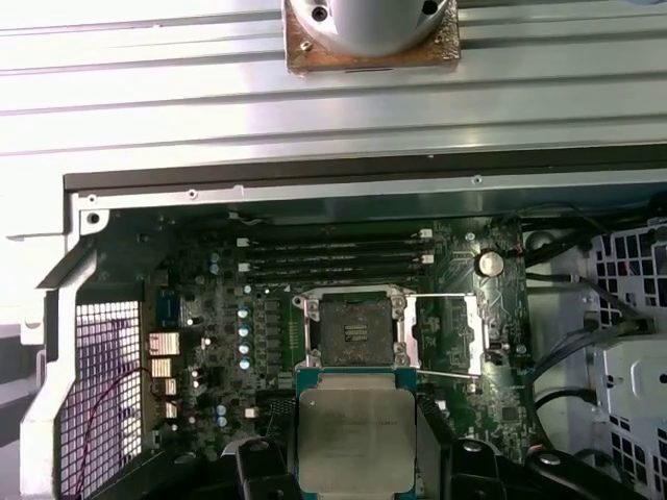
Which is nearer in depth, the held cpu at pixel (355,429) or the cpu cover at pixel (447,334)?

the held cpu

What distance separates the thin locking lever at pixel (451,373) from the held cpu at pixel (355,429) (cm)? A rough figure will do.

21 cm

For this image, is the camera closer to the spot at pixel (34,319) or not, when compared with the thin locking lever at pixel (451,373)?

yes

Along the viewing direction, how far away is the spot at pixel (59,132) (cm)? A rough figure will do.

38 cm

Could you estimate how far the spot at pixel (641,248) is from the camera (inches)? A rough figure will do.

12 in

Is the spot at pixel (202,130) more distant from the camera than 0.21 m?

yes

